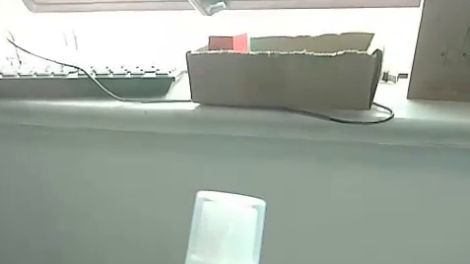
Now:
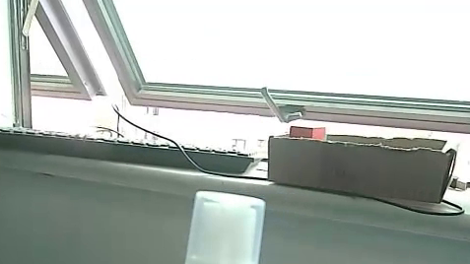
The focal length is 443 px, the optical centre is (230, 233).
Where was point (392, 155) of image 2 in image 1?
[318, 62]
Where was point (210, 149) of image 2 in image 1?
[125, 70]
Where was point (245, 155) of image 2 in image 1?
[165, 74]
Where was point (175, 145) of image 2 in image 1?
[84, 73]
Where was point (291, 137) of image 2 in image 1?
[210, 50]
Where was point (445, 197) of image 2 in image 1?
[376, 99]
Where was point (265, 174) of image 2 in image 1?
[188, 95]
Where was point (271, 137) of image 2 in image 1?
[189, 53]
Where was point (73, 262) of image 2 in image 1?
[3, 212]
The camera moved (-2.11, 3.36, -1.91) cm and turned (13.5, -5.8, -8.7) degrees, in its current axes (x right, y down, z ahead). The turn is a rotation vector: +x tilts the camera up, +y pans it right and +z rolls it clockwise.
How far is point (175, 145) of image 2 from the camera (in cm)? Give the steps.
In image 1: (84, 73)
Lens distortion: small
Corrected for the turn = (84, 73) rotated by (-13.5, 5.8, 8.7) degrees = (155, 171)
Shift in y = 171 - 145 = 26 px
Pixels from centre = 171 - 233 = -62 px
Depth = (focal length * move down - pixels from centre * move ahead) / shift = (443 * 3.36 - (-62) * (-1.91)) / 26 = (1488.48 - 118.42) / 26 = 1370.06 / 26 = 52.7 cm
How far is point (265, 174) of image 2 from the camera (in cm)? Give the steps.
In image 1: (188, 95)
Lens distortion: small
Corrected for the turn = (188, 95) rotated by (-13.5, 5.8, 8.7) degrees = (246, 202)
Shift in y = 202 - 174 = 28 px
Pixels from centre = 202 - 233 = -31 px
Depth = (focal length * move down - pixels from centre * move ahead) / shift = (443 * 3.36 - (-31) * (-1.91)) / 28 = (1488.48 - 59.21) / 28 = 1429.27 / 28 = 51.0 cm
